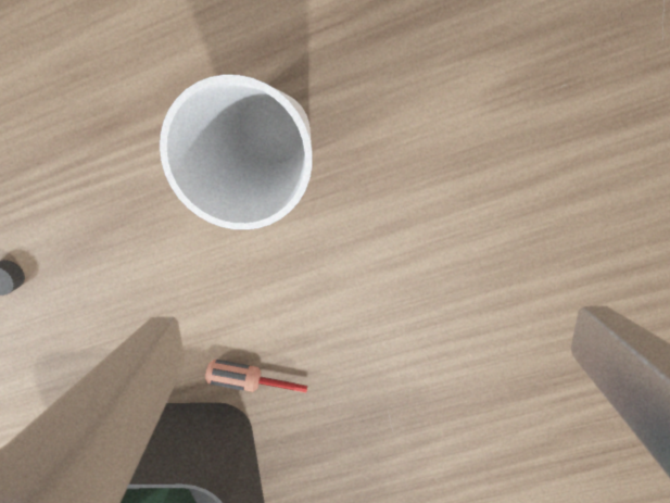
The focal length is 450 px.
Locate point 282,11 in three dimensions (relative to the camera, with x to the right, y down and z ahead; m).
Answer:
(-0.032, -0.146, 0.276)

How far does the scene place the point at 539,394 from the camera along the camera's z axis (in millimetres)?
370

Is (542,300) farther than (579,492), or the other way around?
(579,492)

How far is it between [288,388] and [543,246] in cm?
22.1

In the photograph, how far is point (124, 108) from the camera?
30.0 centimetres

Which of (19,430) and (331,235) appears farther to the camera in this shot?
(19,430)

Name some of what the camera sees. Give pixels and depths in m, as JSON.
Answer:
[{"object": "cap", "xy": [3, 277], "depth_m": 0.336}, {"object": "screwdriver", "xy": [243, 377], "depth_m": 0.353}, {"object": "cup", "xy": [237, 151], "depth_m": 0.287}]

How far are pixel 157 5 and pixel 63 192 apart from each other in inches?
5.74

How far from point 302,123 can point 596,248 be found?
0.791 feet

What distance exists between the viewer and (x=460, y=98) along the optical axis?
0.290 m

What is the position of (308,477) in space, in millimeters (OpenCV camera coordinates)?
(-24, 207, 414)

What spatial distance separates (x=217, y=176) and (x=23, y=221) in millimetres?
186

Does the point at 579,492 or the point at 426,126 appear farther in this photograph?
the point at 579,492

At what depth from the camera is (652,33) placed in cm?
27.2

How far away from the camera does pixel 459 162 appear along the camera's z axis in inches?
11.99

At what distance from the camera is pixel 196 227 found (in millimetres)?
329

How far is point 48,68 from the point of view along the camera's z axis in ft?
0.963

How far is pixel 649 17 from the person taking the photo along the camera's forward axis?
26.9 centimetres
